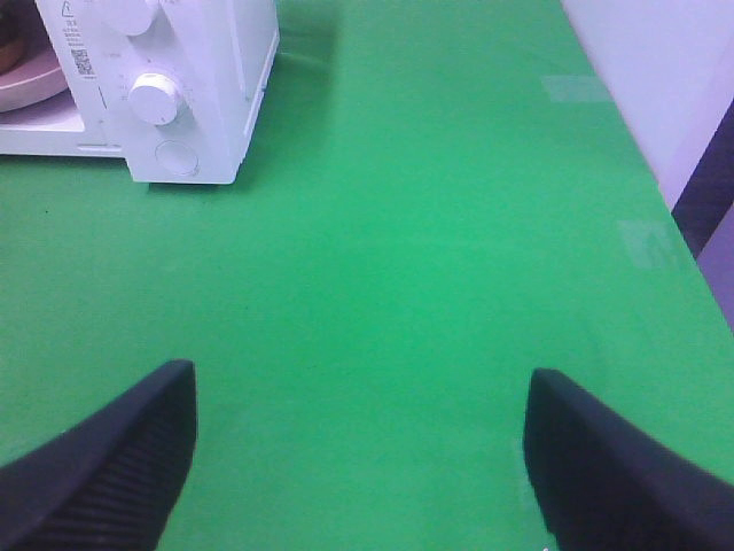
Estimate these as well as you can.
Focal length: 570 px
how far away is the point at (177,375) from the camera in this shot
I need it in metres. Roughly 0.105 metres.
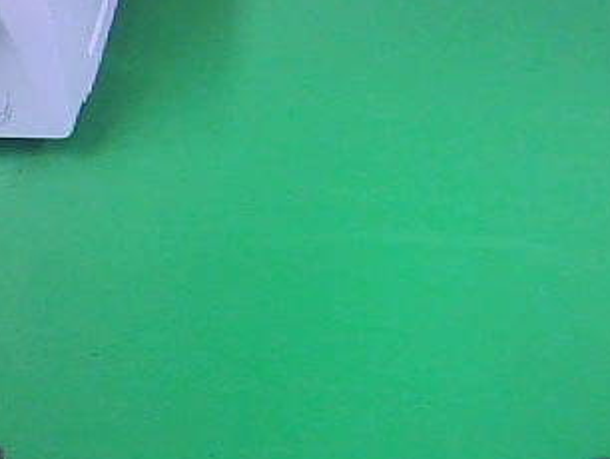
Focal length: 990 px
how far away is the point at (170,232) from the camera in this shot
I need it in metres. Roughly 0.491 metres.
